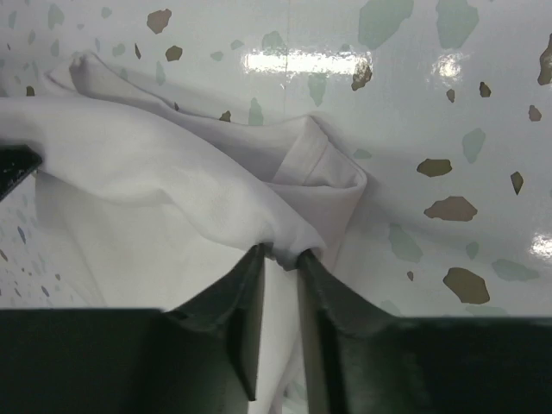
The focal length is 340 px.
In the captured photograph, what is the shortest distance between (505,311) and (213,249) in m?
0.161

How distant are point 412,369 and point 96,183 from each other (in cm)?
21.1

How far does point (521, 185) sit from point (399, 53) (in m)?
0.073

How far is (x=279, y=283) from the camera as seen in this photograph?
17.1cm

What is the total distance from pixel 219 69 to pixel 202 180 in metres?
0.067

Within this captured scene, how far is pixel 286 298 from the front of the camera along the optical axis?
6.87 inches

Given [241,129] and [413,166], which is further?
[241,129]

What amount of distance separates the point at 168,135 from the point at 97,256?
127 millimetres

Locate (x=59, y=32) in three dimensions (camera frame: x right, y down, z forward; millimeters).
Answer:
(-162, -131, 243)

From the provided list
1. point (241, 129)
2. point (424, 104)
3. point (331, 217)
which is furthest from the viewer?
point (241, 129)

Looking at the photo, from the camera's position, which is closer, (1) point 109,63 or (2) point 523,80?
(2) point 523,80

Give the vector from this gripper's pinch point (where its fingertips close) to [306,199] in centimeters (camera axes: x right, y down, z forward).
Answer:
(1.3, -2.4, 1.2)

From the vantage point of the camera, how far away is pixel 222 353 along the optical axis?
0.200 ft

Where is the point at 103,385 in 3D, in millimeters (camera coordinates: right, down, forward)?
(-16, 15, 29)

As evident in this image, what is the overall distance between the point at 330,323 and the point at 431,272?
118 millimetres

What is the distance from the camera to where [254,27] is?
0.169 metres

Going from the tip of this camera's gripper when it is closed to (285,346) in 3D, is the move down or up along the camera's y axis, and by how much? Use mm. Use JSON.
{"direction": "down", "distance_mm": 53}

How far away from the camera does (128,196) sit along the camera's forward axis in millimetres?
196

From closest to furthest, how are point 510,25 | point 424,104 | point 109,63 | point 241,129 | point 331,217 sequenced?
1. point 510,25
2. point 424,104
3. point 331,217
4. point 241,129
5. point 109,63

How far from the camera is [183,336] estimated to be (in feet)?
0.140

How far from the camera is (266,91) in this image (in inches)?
6.98

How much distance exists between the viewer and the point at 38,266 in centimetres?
39.4

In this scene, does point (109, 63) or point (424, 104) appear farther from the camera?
point (109, 63)

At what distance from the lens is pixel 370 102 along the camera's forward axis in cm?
15.3

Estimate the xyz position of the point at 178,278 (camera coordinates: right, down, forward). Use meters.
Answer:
(-0.073, 0.046, 0.239)

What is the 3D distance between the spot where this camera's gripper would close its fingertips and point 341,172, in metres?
0.051

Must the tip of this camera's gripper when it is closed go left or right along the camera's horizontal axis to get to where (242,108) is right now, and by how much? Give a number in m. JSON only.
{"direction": "left", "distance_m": 0.021}
